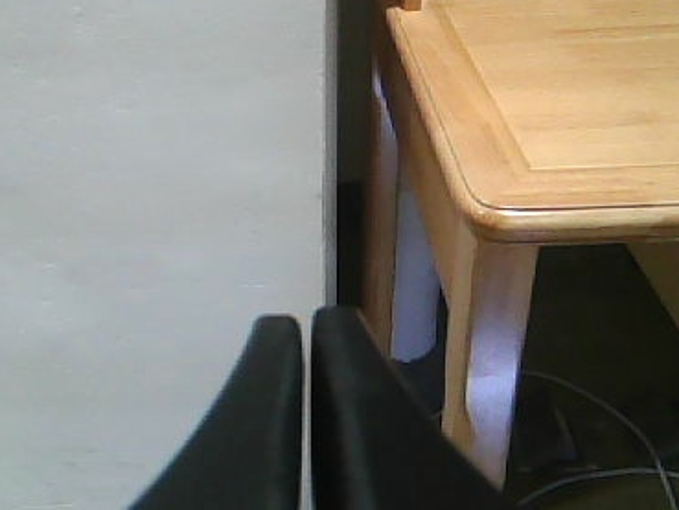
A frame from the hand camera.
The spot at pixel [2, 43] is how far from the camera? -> It's roughly 716 millimeters from the lens.
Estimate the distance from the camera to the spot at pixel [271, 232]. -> 849 millimeters.
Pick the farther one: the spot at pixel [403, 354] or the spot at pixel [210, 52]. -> Looks like the spot at pixel [403, 354].
